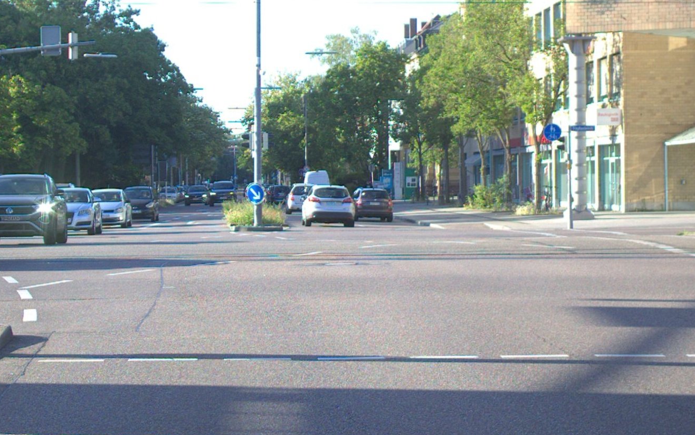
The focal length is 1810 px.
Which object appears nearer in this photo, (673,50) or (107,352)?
(107,352)

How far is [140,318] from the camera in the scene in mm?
17439

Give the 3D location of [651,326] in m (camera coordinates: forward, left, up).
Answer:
(16.30, -2.72, -0.97)

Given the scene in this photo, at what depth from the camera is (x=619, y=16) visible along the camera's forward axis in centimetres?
6681

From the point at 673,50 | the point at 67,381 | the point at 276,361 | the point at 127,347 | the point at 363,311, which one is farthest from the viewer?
the point at 673,50

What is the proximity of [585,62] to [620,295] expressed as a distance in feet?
189

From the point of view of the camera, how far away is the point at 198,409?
11083 mm

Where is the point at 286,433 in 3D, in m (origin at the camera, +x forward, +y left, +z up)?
(10.14, 0.34, -1.20)

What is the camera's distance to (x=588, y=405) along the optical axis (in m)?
11.3

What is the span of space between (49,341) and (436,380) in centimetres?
419

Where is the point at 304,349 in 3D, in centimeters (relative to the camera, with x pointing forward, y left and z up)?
(1452, 34, -105)

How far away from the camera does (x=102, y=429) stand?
405 inches

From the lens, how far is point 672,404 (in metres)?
11.4

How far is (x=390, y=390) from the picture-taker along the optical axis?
11.9m

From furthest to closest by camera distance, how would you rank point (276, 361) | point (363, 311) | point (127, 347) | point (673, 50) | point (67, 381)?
point (673, 50) > point (363, 311) > point (127, 347) > point (276, 361) > point (67, 381)

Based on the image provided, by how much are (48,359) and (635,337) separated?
498 cm

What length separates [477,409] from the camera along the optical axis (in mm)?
11099

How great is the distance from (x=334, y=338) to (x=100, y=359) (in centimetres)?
234

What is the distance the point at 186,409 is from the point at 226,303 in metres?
8.05

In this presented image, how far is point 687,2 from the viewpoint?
216 feet

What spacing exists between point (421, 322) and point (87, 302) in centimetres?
463

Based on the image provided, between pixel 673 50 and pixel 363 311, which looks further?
pixel 673 50
